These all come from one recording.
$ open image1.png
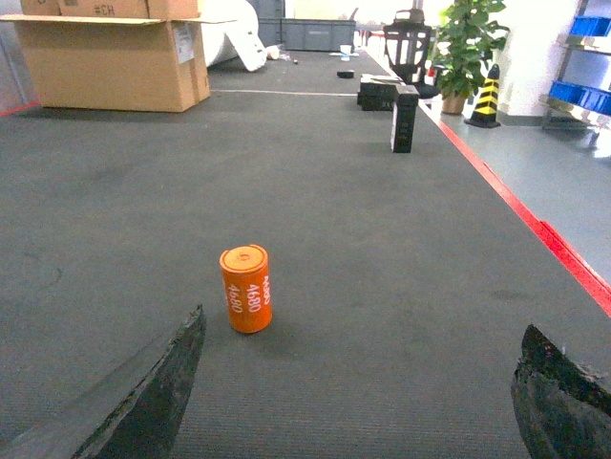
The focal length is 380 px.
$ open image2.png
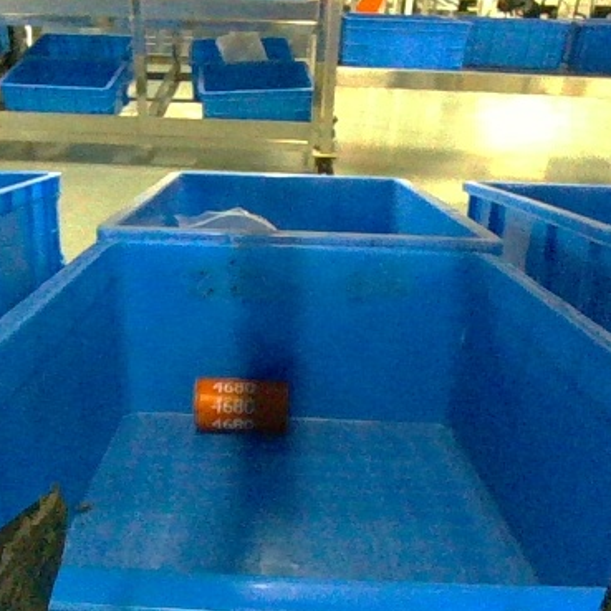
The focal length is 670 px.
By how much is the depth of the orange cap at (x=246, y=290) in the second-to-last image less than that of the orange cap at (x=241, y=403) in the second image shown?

18.3 cm

